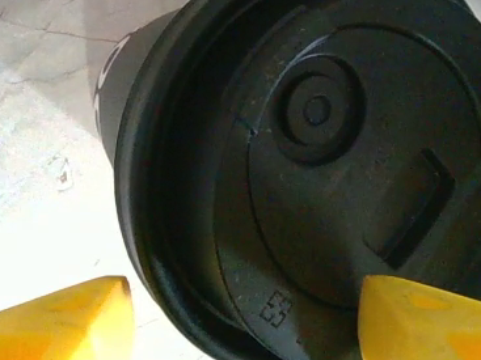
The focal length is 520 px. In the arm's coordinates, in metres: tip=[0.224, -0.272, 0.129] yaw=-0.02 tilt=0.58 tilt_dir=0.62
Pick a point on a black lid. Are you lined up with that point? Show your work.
Black lid: at (353, 174)
Spot straight below the gripper: (244, 303)
Offset right in the image ≈ 0.016 m
Offset up in the image ≈ 0.024 m
Image right, in the arm's axes = (cos(yaw), sin(yaw)) = (cos(-0.02), sin(-0.02)) = (1.000, -0.020)
Image up, in the arm's axes = (-sin(yaw), cos(yaw)) = (0.020, 1.000)
Move = offset right × image right + offset up × image up = 0.016 × (1.000, -0.020) + 0.024 × (0.020, 1.000) = (0.016, 0.024) m
Target = tip + move = (0.224, -0.272) + (0.016, 0.024) = (0.240, -0.248) m
Distance to move = √(0.016² + 0.024²) = 0.029 m
Lined up (within 0.02 m)? 0.029 ≥ 0.02, so no
